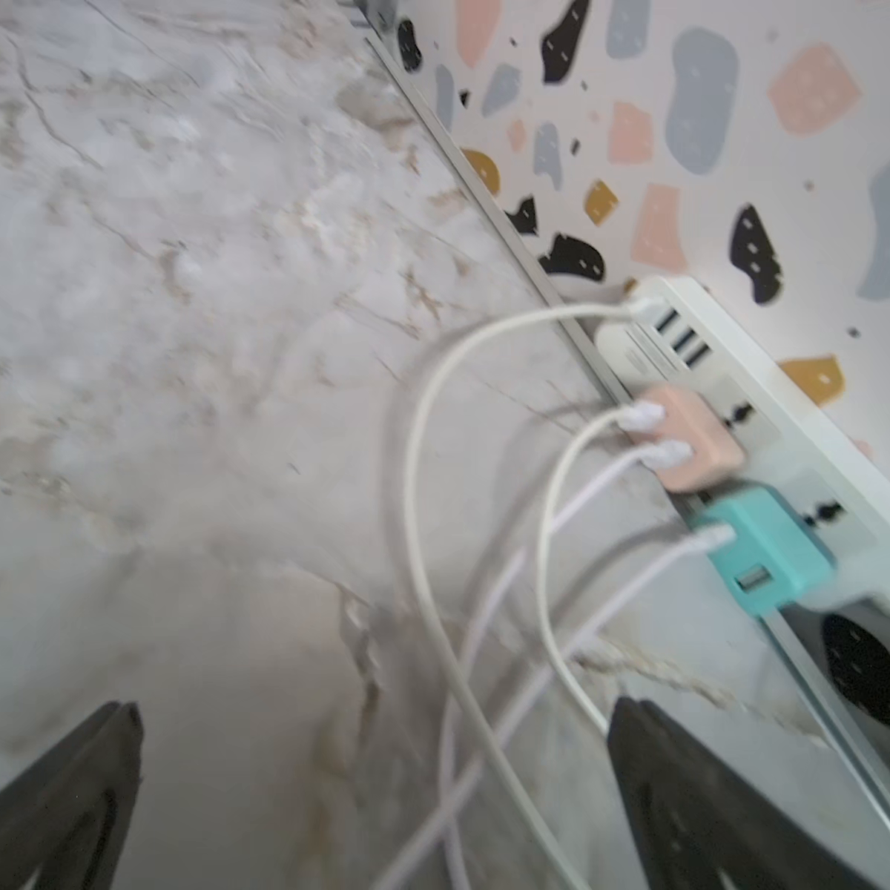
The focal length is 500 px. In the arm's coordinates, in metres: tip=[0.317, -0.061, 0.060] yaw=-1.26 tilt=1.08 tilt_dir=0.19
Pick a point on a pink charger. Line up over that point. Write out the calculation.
Pink charger: at (689, 446)
Spot straight below the gripper: (342, 749)
Offset right in the image ≈ 0.132 m
Offset up in the image ≈ 0.101 m
Image right, in the arm's axes = (cos(yaw), sin(yaw)) = (cos(-1.26), sin(-1.26)) = (0.306, -0.952)
Image up, in the arm's axes = (-sin(yaw), cos(yaw)) = (0.952, 0.306)
Move = offset right * image right + offset up * image up = 0.132 * (0.306, -0.952) + 0.101 * (0.952, 0.306) = (0.137, -0.095) m
Goal = tip + move = (0.317, -0.061) + (0.137, -0.095) = (0.454, -0.156) m
Distance to move = sqrt(0.137^2 + (-0.095)^2) = 0.167 m
Lined up already (within 0.02 m)? 0.167 >= 0.02, so no
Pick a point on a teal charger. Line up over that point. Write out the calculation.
Teal charger: at (767, 559)
Spot straight below the gripper: (342, 749)
Offset right in the image ≈ 0.157 m
Offset up in the image ≈ 0.062 m
Image right, in the arm's axes = (cos(yaw), sin(yaw)) = (cos(-1.26), sin(-1.26)) = (0.306, -0.952)
Image up, in the arm's axes = (-sin(yaw), cos(yaw)) = (0.952, 0.306)
Move = offset right * image right + offset up * image up = 0.157 * (0.306, -0.952) + 0.062 * (0.952, 0.306) = (0.107, -0.130) m
Goal = tip + move = (0.317, -0.061) + (0.107, -0.130) = (0.424, -0.191) m
Distance to move = sqrt(0.107^2 + (-0.130)^2) = 0.168 m
Lined up already (within 0.02 m)? 0.168 >= 0.02, so no
